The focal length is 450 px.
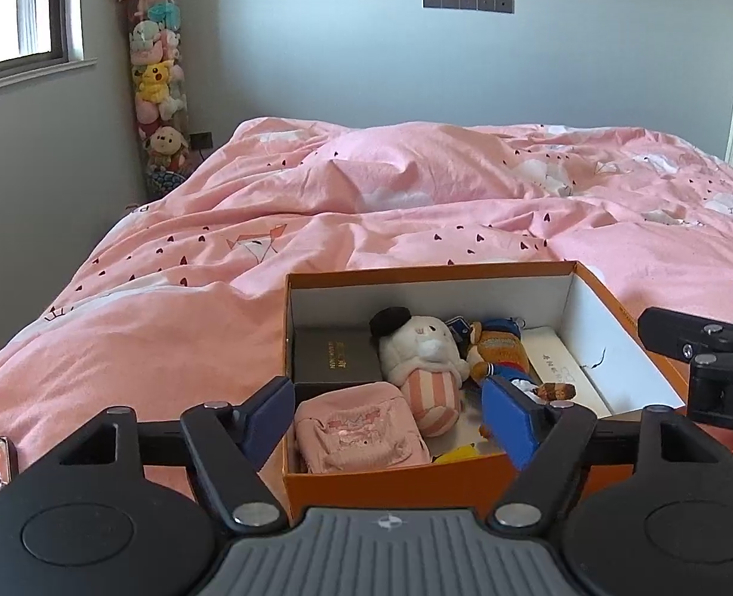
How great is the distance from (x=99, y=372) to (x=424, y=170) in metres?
0.642

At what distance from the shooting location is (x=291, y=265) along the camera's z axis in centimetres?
53.0

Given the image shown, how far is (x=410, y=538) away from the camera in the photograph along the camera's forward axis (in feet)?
0.183

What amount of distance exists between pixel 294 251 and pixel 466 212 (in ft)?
1.013

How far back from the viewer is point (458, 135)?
83.0cm

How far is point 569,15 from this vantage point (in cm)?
168.0

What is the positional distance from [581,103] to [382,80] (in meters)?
1.017

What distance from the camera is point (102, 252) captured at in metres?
0.578

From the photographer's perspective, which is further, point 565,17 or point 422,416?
point 565,17

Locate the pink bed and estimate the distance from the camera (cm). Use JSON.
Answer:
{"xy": [387, 190], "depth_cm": 77.7}

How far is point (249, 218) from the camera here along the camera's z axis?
2.329 ft

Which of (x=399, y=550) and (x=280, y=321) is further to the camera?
(x=280, y=321)

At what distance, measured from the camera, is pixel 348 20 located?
1.793m

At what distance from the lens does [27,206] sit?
1218mm

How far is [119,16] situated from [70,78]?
488 mm

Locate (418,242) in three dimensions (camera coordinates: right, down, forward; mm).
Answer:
(71, -77, 607)

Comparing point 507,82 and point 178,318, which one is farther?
point 507,82

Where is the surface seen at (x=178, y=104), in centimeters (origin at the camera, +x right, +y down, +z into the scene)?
(-92.4, -92.3, 187.4)

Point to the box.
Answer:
(387, 468)
